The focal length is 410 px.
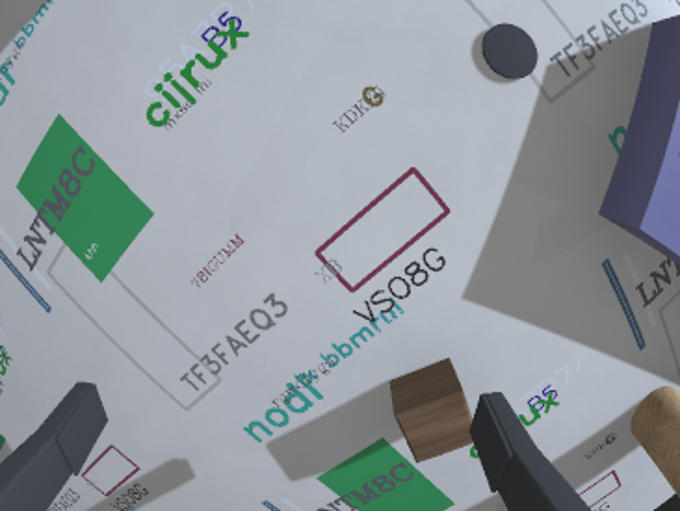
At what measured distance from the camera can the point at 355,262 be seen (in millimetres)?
150

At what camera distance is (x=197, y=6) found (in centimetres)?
12.7

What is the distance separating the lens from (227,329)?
0.16 m

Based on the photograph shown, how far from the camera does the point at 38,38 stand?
0.417ft

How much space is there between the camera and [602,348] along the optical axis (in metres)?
0.15

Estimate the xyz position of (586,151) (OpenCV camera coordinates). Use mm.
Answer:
(94, -43, 136)

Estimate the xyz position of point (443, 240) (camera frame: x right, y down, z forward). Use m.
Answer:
(0.038, -0.006, 0.147)

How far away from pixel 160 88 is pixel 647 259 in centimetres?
20.8

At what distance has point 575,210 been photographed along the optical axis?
142 mm

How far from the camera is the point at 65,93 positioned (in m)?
0.13

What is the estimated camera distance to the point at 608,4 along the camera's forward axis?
0.12 m

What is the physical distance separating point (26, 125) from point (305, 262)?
139mm
